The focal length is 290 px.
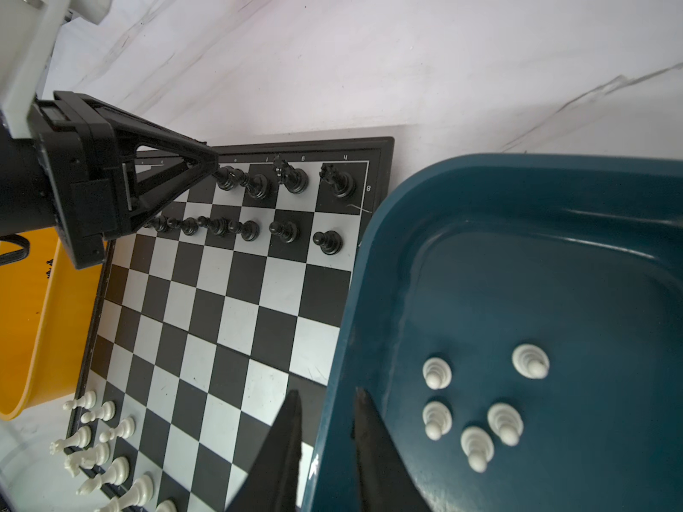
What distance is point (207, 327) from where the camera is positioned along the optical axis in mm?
236

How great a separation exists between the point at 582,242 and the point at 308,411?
184 millimetres

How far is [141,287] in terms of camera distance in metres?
0.277

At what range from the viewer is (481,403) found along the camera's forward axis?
0.170 meters

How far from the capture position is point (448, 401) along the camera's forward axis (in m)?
0.176

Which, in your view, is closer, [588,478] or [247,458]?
[588,478]

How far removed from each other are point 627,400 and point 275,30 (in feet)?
1.184

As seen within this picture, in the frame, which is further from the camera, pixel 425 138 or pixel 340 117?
pixel 340 117

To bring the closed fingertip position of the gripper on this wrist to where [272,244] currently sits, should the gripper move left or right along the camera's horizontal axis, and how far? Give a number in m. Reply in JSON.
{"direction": "left", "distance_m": 0.047}

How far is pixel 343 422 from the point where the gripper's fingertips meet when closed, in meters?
0.063

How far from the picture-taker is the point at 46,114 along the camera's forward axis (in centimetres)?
12.5

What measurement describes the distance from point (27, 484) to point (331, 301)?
0.503 meters

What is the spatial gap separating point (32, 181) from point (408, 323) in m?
0.212

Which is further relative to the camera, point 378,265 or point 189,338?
point 189,338

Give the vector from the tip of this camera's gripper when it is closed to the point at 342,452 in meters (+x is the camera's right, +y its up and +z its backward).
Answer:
(0.007, -0.049, -0.057)

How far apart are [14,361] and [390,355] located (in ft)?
1.581

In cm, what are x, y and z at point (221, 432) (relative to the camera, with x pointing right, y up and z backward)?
(-9.2, -12.5, -21.9)

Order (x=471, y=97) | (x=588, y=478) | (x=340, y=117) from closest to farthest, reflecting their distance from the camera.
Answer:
(x=588, y=478) → (x=471, y=97) → (x=340, y=117)

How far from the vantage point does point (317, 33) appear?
249mm

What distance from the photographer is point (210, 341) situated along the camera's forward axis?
233 mm

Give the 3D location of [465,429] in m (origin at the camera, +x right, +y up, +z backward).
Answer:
(0.069, -0.092, -0.171)

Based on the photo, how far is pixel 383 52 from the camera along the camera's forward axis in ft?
0.725

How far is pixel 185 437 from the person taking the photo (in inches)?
9.14

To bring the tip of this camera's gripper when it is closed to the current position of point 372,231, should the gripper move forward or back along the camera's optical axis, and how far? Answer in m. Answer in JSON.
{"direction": "forward", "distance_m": 0.043}

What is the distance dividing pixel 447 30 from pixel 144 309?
1.123 feet

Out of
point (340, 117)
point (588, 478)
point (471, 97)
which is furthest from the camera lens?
point (340, 117)

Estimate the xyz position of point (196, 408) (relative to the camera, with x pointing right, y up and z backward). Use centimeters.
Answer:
(-11.8, -11.6, -23.1)
